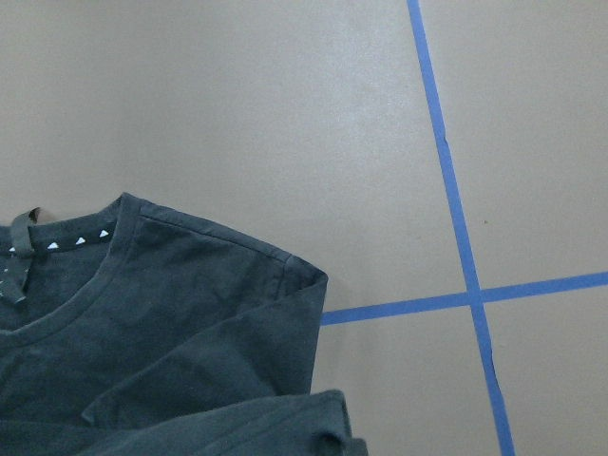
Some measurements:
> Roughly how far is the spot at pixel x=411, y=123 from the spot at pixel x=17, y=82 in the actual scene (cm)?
From the spot at pixel x=411, y=123 to the spot at pixel x=17, y=82 it is 35.3 centimetres.
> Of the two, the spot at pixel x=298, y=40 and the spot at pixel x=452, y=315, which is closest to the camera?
For the spot at pixel x=298, y=40 versus the spot at pixel x=452, y=315, closer to the camera is the spot at pixel x=452, y=315.
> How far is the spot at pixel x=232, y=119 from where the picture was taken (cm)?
From the lens, the spot at pixel x=232, y=119 is about 37.9 centimetres away.
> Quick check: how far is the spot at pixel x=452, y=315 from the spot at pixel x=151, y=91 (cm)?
The spot at pixel x=452, y=315 and the spot at pixel x=151, y=91 are 31.6 centimetres apart.
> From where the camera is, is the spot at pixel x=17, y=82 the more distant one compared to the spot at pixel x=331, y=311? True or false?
True
